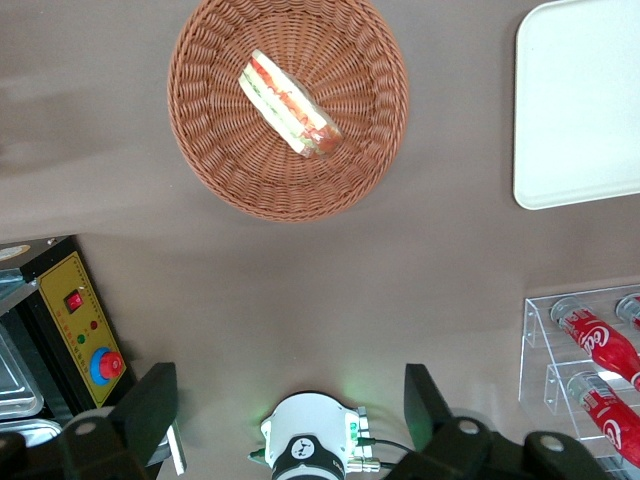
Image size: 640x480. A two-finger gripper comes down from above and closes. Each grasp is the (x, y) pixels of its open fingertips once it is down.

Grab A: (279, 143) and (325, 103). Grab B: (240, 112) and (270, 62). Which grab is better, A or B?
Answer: A

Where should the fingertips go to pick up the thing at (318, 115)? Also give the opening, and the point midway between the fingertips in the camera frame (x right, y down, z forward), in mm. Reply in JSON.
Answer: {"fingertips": [[282, 144], [320, 99]], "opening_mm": 65, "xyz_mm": [-24, -138, 435]}

